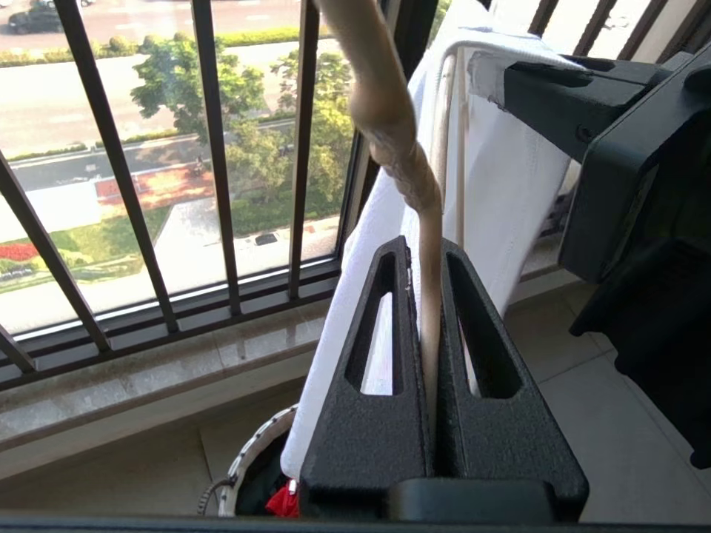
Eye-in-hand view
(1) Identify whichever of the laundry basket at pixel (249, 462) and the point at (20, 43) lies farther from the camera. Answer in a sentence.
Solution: The laundry basket at pixel (249, 462), it's more distant.
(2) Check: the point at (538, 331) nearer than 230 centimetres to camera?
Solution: Yes.
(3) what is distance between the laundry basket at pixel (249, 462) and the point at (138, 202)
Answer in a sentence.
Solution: It comes to 42.4 centimetres.
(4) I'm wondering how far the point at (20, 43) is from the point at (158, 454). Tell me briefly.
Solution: About 75.5 centimetres, straight-line.
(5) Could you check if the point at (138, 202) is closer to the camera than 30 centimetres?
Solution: No.
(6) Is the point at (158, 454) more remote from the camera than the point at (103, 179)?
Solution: Yes.
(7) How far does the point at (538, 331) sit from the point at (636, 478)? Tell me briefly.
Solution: 43.8 centimetres or so.
